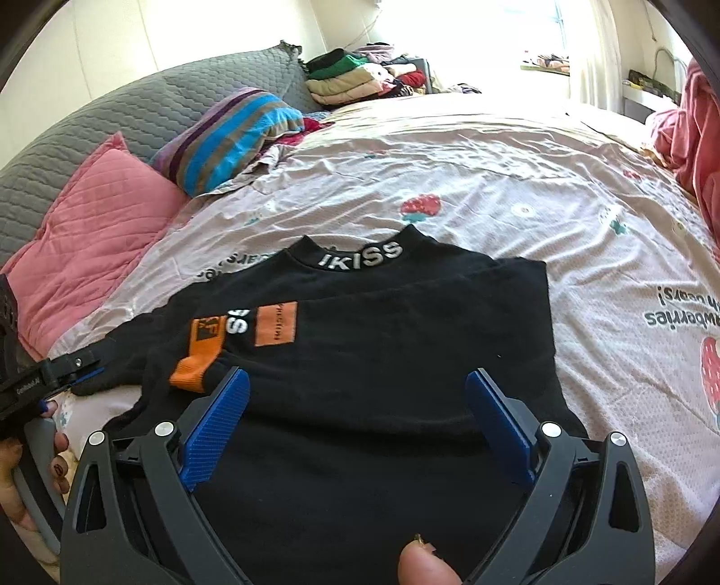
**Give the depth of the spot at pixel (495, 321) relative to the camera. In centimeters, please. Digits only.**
19.9

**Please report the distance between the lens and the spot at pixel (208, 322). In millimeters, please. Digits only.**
265

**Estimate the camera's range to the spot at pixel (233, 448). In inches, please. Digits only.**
6.6

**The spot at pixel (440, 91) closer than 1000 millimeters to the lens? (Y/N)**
N

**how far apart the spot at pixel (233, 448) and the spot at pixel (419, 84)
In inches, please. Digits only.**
93.3

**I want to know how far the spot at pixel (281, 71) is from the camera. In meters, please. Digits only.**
1.208

